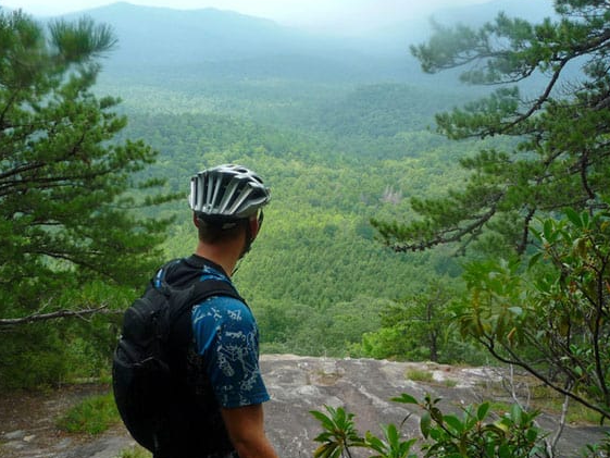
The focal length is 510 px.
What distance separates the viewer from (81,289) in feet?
16.8

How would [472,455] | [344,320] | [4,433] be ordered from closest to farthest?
[472,455] → [4,433] → [344,320]

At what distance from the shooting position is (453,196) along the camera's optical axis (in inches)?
267

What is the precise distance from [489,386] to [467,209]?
2.42 meters

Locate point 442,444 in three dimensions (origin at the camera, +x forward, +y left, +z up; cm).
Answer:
(141, -38, -60)

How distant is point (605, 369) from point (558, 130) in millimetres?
4352

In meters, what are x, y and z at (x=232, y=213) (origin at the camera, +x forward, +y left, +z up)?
(1.47, 0.21, 0.04)

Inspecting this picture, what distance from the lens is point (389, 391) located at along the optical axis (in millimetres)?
6142

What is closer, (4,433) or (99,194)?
(4,433)

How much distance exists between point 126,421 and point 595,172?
603 cm

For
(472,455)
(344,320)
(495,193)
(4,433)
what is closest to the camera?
(472,455)

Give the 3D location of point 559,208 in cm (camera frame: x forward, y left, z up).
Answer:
(540, -269, 22)

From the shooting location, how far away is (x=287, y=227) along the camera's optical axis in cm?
7086

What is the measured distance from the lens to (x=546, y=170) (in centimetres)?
584

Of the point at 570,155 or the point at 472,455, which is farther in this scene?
the point at 570,155

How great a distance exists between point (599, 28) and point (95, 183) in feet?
21.3

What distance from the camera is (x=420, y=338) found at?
1655 cm

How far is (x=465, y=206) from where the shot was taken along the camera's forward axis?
6615 mm

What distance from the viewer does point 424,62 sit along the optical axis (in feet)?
22.9

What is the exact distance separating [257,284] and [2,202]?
2004 inches

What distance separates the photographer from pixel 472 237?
681 centimetres

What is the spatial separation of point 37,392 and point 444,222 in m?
5.65
